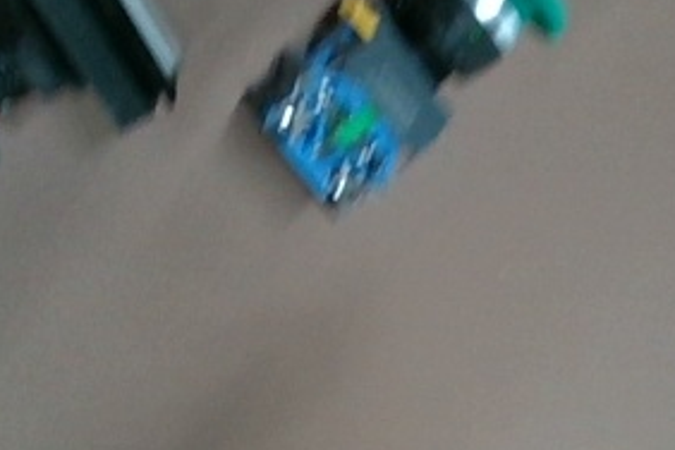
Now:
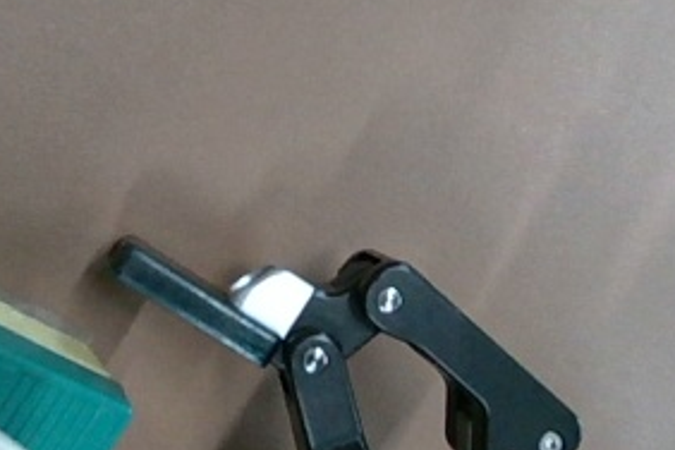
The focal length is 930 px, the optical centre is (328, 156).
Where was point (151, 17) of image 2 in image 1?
out of view
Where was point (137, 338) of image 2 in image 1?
out of view
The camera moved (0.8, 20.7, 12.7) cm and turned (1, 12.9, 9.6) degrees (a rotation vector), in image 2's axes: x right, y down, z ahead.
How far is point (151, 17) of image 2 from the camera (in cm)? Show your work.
Same point in image 1: out of view, so can't triangulate
Depth ≈ 19.3 cm
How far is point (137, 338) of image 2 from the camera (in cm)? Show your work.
Same point in image 1: out of view, so can't triangulate
Depth ≈ 20.9 cm
